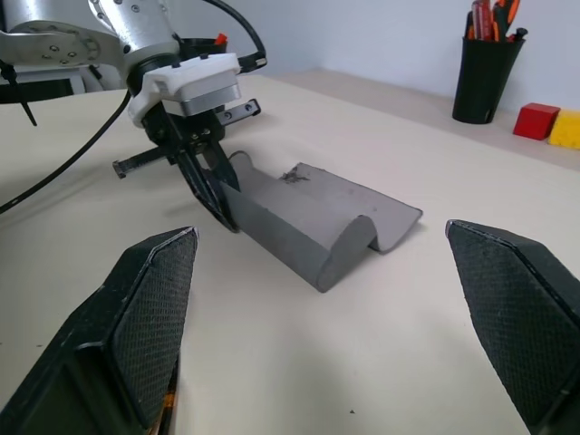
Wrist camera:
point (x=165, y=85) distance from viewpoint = 0.22 m
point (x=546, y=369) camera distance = 0.06 m
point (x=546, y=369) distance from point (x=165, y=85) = 0.23 m
